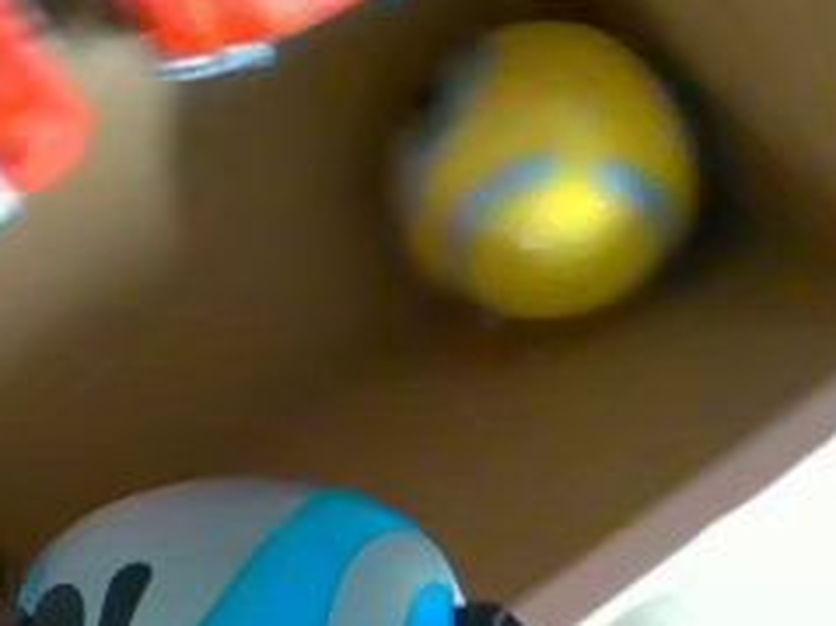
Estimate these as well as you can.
which direction does the box @ (187, 330) need to be dragged to reach the yellow ball, right or left?
Answer:
right
Which way does the box @ (187, 330) have to go in the picture to reach the yellow ball? Up or down?
Answer:
up
Is the yellow ball narrow enough for a parallel gripper with a 3 cm stroke? (Y/N)
Answer:
N
